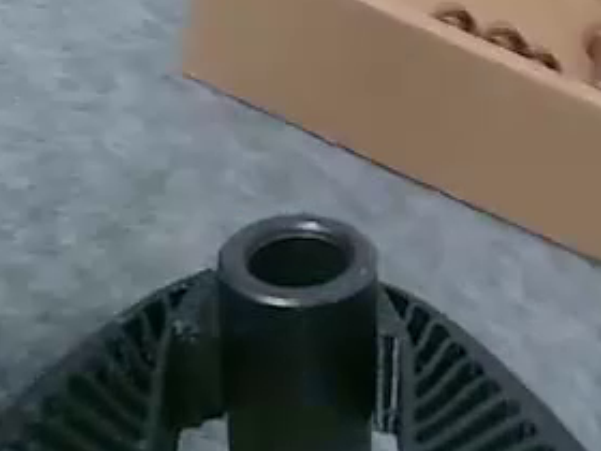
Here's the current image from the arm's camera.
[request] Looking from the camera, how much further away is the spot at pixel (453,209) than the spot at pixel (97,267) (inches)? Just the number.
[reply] 2.0
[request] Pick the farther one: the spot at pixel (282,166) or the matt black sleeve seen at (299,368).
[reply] spot at pixel (282,166)
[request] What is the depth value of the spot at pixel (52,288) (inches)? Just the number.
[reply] 11.8
